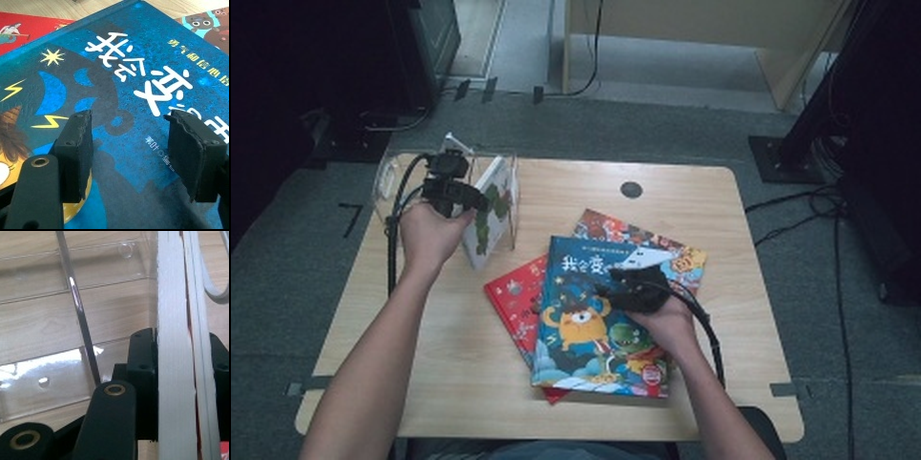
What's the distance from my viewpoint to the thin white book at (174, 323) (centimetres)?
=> Measured from the camera, the thin white book at (174, 323) is 8.2 cm away.
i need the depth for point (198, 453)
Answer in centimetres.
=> Looking through the camera, point (198, 453) is about 7.0 cm away.
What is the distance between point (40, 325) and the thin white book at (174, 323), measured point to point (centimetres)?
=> Point (40, 325) and the thin white book at (174, 323) are 17.8 cm apart.
